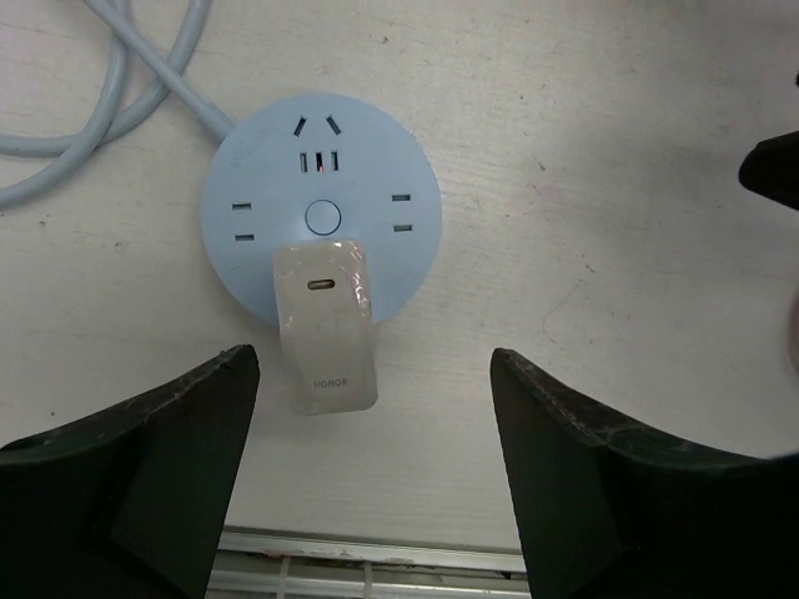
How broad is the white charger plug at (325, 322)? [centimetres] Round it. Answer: 3 centimetres.
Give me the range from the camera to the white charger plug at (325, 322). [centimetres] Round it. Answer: 15 centimetres.
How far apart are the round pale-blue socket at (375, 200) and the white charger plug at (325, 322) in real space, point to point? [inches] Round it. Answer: 3 inches.
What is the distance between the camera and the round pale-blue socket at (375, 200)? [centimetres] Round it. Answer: 21 centimetres.
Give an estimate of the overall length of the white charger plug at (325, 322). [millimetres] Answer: 55 millimetres.
